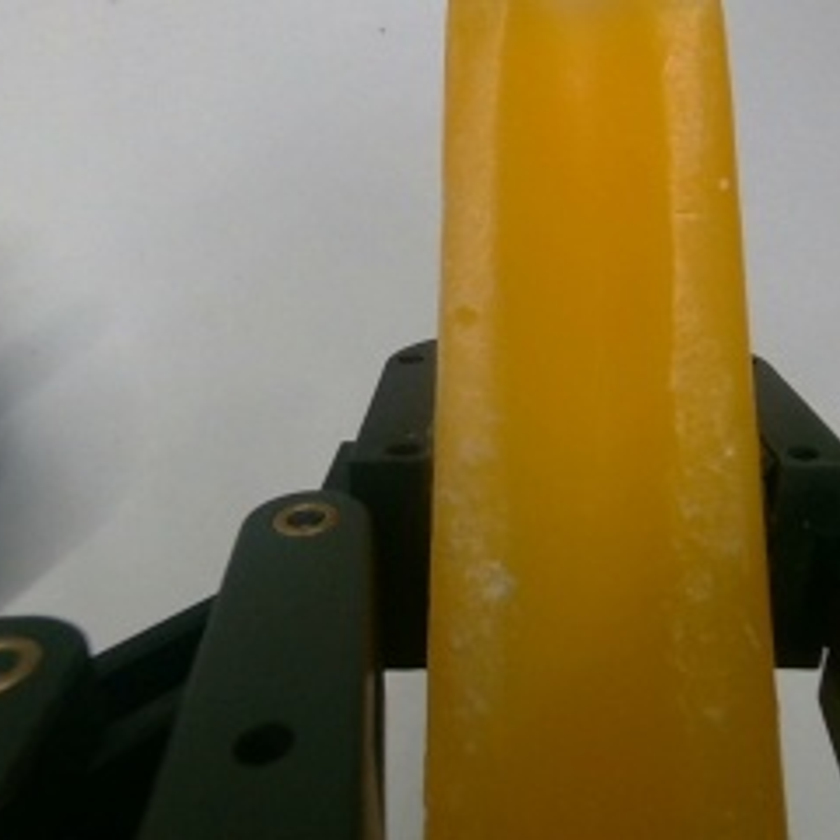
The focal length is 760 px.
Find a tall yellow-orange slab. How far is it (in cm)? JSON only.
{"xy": [600, 652], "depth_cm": 7.0}
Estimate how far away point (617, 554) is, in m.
0.072
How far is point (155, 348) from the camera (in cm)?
23.4
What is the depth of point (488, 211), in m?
0.082
